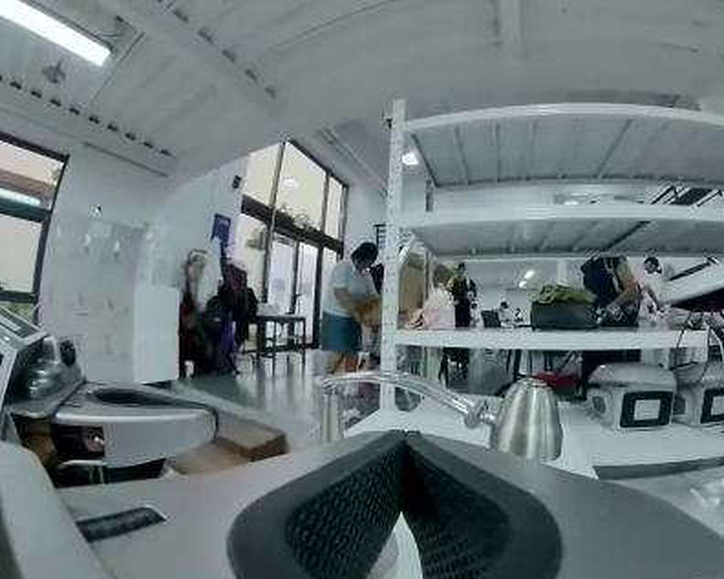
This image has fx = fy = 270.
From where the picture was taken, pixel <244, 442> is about 169.7 cm away.
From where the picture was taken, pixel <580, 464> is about 39.5 cm away.
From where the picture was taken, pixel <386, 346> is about 94.2 cm away.
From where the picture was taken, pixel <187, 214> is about 331.5 cm away.
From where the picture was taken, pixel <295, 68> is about 175.5 cm away.
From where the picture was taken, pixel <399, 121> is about 101.1 cm away.
